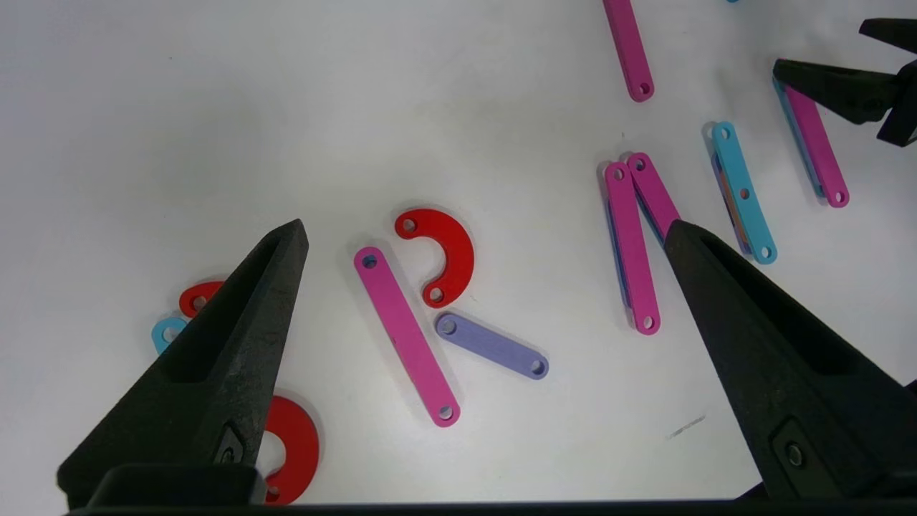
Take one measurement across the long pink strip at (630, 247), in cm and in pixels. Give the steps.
True size ~ 13.1 cm
Opposite edges: (614, 162), (648, 334)
Size in pixels = sqrt((648 - 614)**2 + (334 - 162)**2) = 175 px
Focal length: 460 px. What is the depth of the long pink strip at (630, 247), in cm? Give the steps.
Depth = focal length * true size / size in pixels = 460 * 13.1 / 175 = 34.4 cm
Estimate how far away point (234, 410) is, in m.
0.08
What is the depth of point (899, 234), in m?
0.41
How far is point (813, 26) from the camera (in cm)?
39.8
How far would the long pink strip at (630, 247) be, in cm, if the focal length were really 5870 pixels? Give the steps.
Depth = focal length * true size / size in pixels = 5870 * 13.1 / 175 = 439.4 cm
